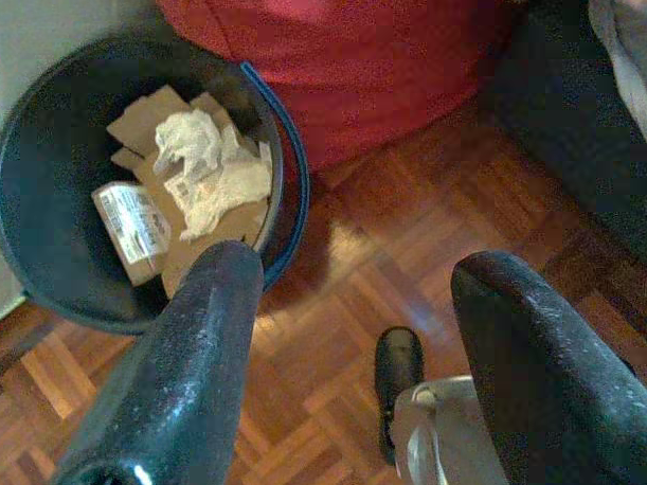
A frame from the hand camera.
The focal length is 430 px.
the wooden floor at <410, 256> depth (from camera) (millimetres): 656
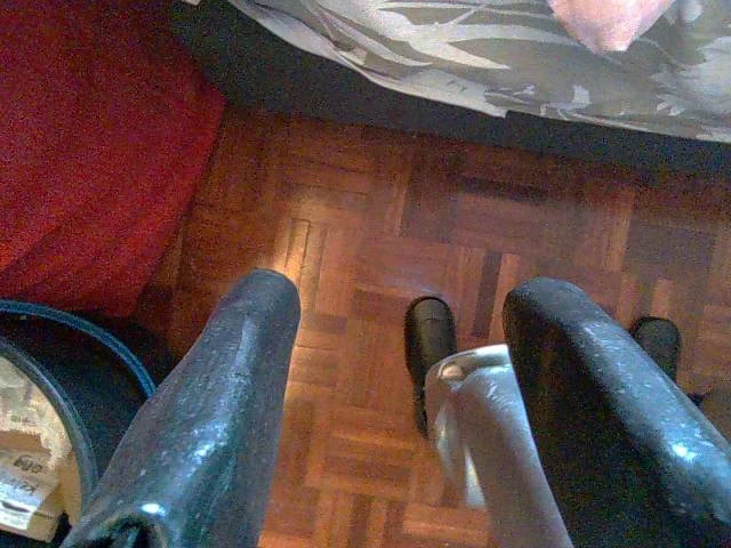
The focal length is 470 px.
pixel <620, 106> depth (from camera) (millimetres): 412
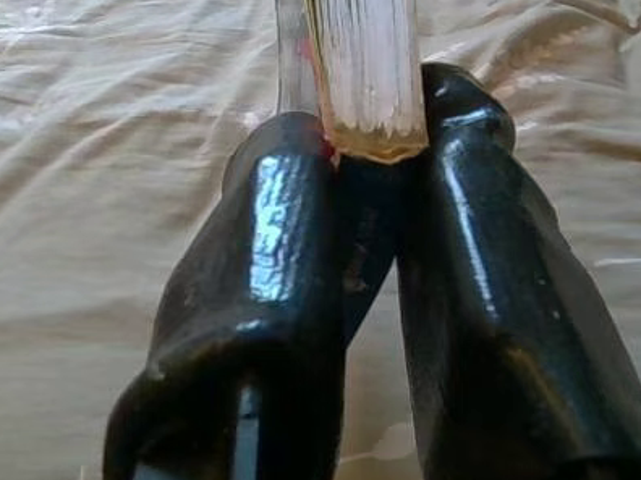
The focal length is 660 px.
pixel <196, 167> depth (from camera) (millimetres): 407
